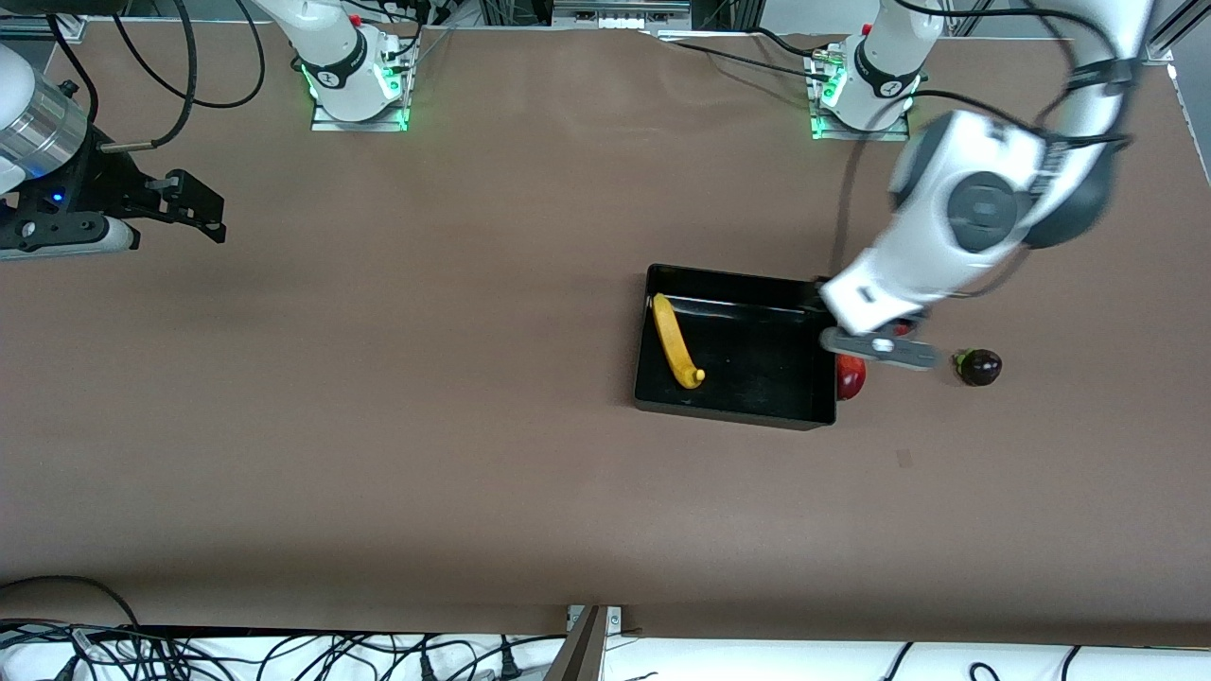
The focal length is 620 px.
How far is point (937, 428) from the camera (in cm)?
106.2
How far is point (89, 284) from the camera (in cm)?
114.6
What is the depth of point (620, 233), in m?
1.19
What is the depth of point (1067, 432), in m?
1.06
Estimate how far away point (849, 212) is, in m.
1.19
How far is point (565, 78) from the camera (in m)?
1.28
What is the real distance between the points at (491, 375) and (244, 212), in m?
0.60
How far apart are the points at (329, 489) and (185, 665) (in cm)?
32.2
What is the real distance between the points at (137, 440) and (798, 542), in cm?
112.4
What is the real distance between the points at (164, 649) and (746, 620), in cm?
90.7
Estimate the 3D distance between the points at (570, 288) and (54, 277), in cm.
96.5
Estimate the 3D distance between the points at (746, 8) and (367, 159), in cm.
146.1
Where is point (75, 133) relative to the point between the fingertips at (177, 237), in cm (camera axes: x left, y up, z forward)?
-4.3, 5.3, -17.9
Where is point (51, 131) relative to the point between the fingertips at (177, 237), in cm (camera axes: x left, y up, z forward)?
-4.0, 4.8, -19.7
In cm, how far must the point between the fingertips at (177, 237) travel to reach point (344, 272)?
48.7
